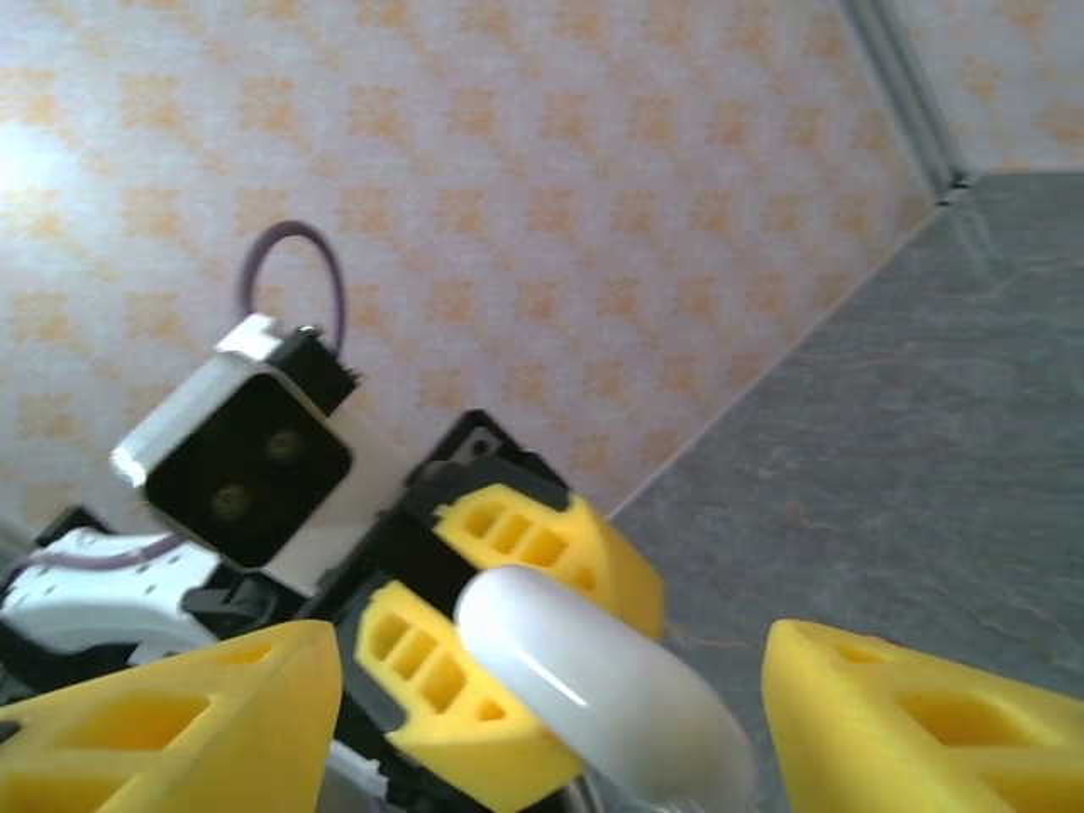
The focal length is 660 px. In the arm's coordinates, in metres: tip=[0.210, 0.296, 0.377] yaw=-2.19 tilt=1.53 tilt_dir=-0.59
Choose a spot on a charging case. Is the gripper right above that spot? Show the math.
Charging case: pixel (602, 686)
Spot straight below the gripper: (639, 727)
Error right in the image ≈ -0.003 m
Error up in the image ≈ 0.005 m
Image right, in the arm's axes = (cos(yaw), sin(yaw)) = (cos(-2.19), sin(-2.19)) = (-0.580, -0.814)
Image up, in the arm's axes = (-sin(yaw), cos(yaw)) = (0.814, -0.580)
Move = error right × image right + error up × image up = -0.003 × (-0.580, -0.814) + 0.005 × (0.814, -0.580) = (0.006, 0.000) m
Target = tip + move = (0.210, 0.296) + (0.006, 0.000) = (0.216, 0.296) m
Distance to move = √(0.006² + 0.000²) = 0.006 m
Lined up (within 0.02 m)? 0.006 < 0.02, so yes
